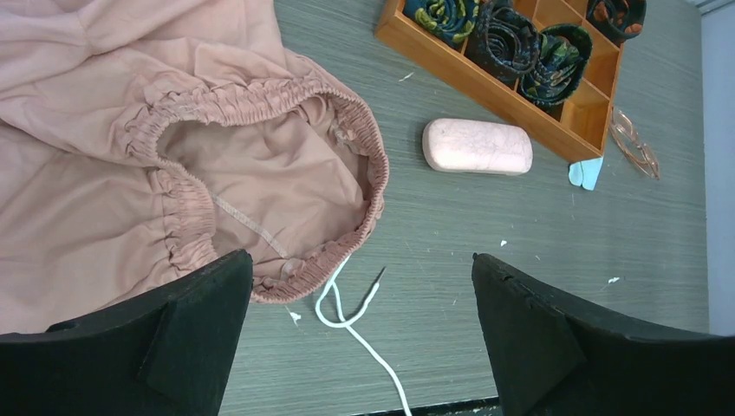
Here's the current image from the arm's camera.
**From this vantage point, how far off is the pink case at pixel (478, 146)? [inches]**
16.8

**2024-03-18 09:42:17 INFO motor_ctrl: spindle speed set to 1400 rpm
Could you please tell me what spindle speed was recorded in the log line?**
1400 rpm

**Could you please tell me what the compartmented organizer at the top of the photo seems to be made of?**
It seems to be made of wood.

**Would a 1 inch slot accommodate the pink case at pixel (478, 146) widthwise?**
nope

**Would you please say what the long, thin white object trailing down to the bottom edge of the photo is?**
It appears to be a white cord or string.

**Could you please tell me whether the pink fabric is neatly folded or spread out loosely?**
Spread out loosely

